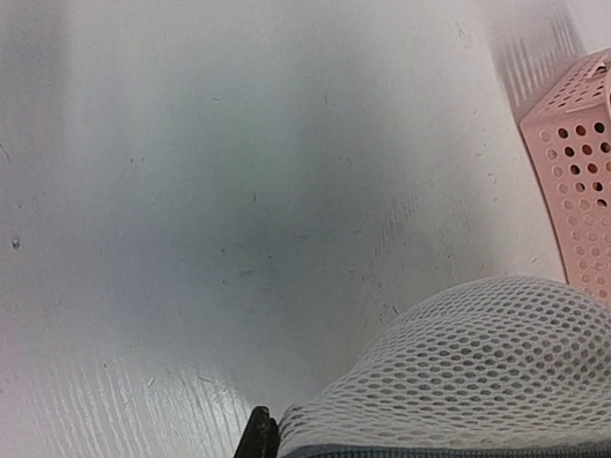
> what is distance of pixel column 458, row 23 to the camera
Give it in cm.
24.4 cm.
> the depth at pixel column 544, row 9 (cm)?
30.9 cm.
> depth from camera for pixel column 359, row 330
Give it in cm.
20.6 cm.
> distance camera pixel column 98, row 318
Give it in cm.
15.0 cm.
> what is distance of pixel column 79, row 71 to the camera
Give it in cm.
14.4 cm.
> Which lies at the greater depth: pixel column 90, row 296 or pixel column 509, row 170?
Pixel column 509, row 170.
